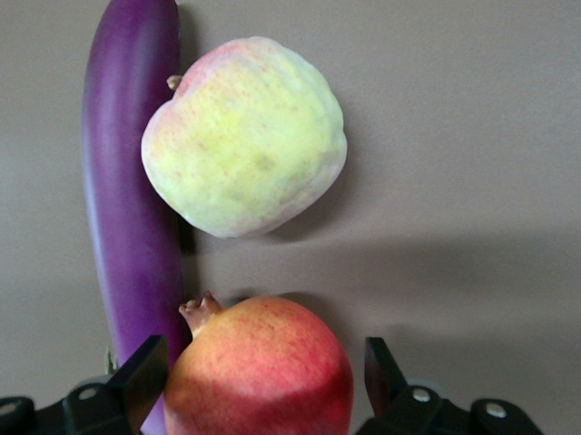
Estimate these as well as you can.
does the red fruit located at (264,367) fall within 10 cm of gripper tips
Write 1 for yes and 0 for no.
1

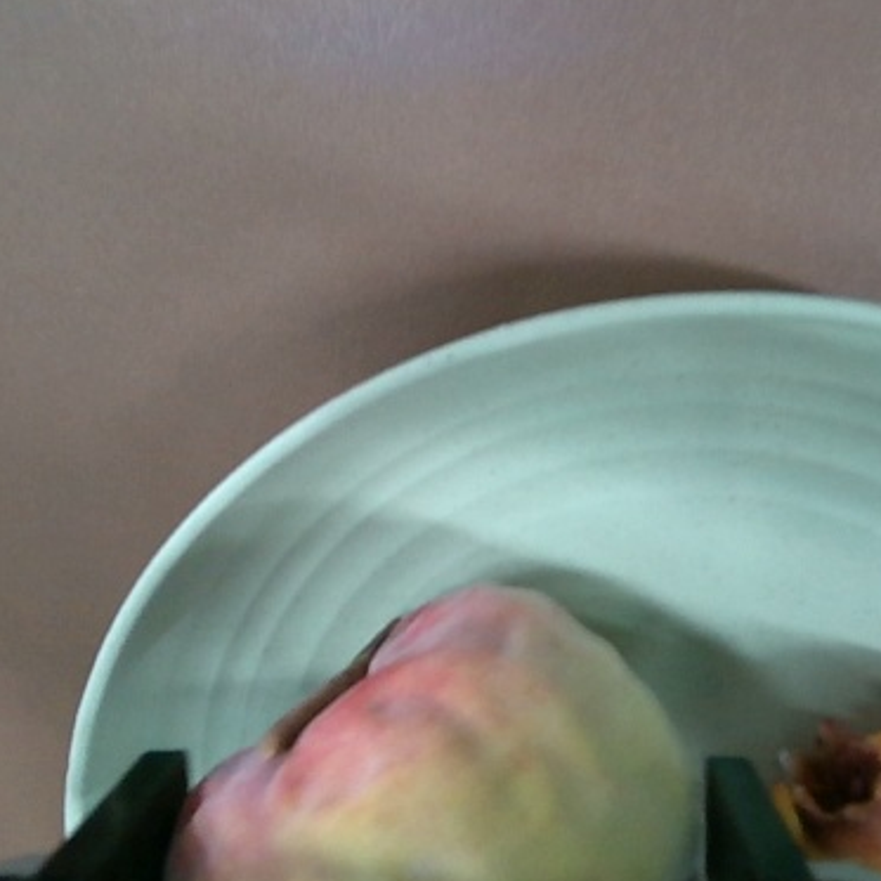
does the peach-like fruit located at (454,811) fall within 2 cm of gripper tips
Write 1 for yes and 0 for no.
0

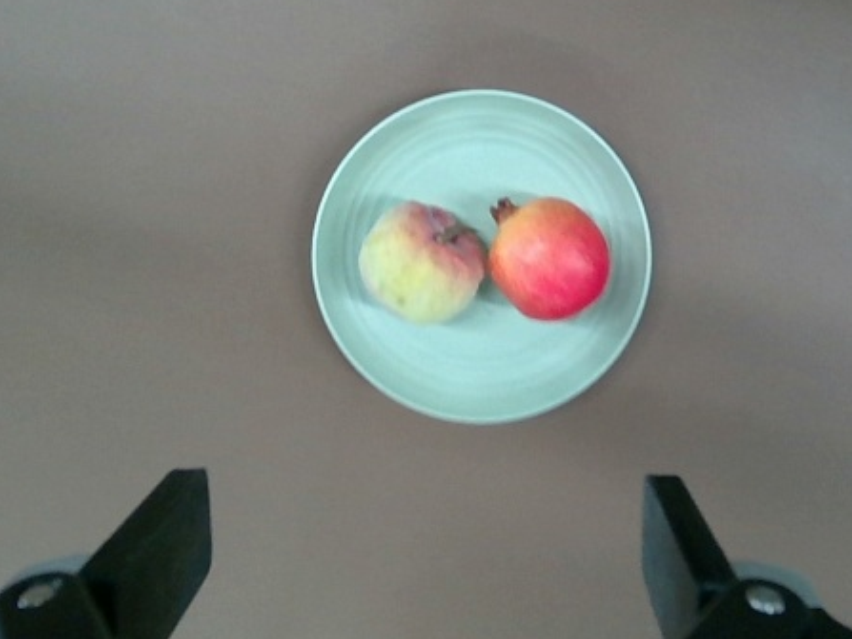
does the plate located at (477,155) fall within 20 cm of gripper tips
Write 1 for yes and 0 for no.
0

